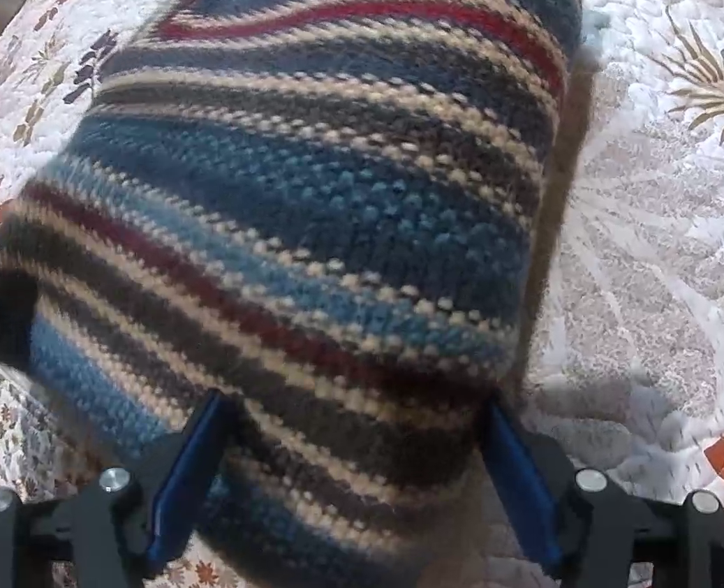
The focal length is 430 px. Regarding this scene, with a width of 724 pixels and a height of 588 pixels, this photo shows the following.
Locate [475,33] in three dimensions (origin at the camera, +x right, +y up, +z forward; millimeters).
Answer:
(32, 72, 100)

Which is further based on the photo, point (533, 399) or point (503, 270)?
point (533, 399)

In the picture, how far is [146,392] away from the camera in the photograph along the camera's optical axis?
0.402 feet

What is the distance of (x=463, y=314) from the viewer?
97 millimetres

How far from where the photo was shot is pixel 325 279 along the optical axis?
0.324ft

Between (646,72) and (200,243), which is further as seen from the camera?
(646,72)

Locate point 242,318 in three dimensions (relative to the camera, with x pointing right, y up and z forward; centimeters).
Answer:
(-3.1, -0.6, 10.8)

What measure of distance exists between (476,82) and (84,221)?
0.467 ft

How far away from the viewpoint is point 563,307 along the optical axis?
166 millimetres

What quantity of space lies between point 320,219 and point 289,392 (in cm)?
4.3

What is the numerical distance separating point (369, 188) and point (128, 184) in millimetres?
90

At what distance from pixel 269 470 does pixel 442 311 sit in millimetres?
62

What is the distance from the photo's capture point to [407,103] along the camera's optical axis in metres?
0.099

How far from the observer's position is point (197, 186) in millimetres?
119

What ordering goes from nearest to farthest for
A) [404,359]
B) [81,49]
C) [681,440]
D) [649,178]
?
[404,359], [681,440], [649,178], [81,49]

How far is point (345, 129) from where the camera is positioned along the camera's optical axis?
103 mm

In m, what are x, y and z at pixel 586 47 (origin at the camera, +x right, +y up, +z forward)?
(0.130, 0.141, 0.190)

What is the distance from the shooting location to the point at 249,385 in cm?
10.8

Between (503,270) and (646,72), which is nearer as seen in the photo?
(503,270)

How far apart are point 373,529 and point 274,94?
12.6 centimetres

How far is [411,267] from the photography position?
0.096m

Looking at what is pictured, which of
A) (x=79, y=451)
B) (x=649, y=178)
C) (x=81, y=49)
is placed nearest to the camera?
(x=649, y=178)

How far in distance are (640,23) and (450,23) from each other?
0.652 feet
